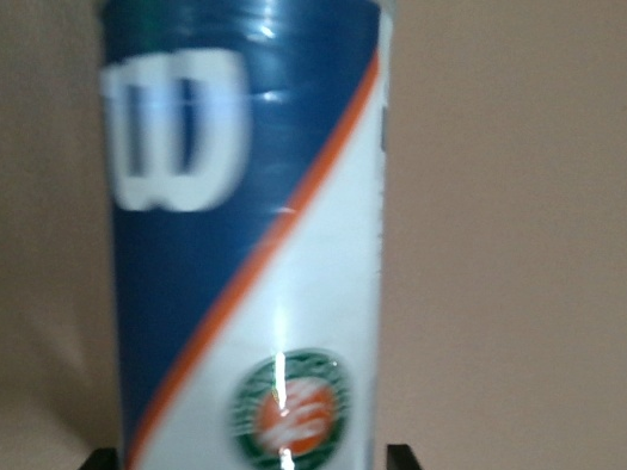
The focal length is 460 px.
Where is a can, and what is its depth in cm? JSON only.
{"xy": [258, 298], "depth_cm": 9.5}
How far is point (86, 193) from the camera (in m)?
0.15
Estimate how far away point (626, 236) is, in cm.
22.6
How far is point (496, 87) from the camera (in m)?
0.19
